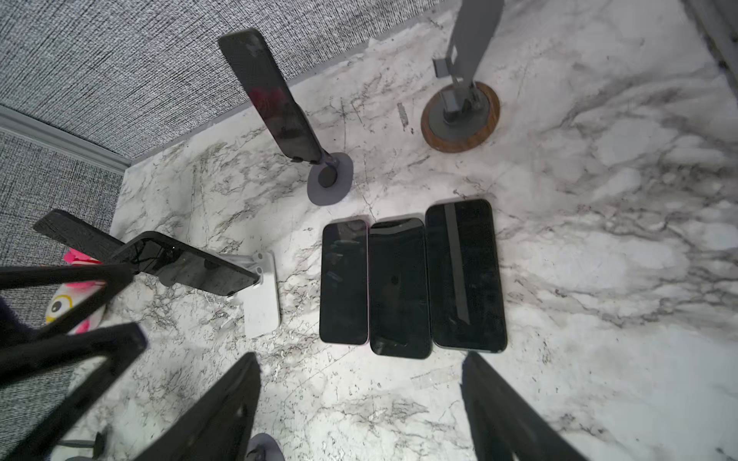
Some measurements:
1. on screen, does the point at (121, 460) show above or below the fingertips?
below
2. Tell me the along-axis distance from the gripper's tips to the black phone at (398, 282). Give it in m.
about 0.177 m
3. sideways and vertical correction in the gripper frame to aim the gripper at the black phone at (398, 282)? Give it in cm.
right 5.0 cm; down 10.8 cm
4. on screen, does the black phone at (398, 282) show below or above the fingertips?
above
